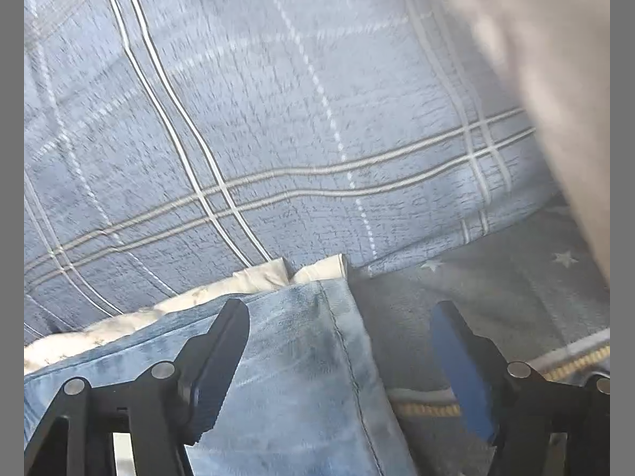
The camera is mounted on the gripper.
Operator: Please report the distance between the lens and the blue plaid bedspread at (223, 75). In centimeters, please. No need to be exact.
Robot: Approx. 14 centimeters
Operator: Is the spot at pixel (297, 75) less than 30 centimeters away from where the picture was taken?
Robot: Yep
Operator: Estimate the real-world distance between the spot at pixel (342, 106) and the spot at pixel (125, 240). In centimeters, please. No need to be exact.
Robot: Approx. 16 centimeters
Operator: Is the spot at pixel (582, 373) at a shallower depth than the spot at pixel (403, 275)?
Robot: Yep
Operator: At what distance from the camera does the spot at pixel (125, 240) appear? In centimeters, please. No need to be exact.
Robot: Approx. 19 centimeters
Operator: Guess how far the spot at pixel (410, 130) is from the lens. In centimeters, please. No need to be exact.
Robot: Approx. 15 centimeters
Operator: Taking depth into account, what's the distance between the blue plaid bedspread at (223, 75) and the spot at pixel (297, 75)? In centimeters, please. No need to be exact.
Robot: Approx. 4 centimeters
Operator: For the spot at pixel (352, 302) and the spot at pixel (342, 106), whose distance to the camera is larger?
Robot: The spot at pixel (352, 302)
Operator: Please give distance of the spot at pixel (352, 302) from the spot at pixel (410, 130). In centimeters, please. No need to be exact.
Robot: Approx. 9 centimeters
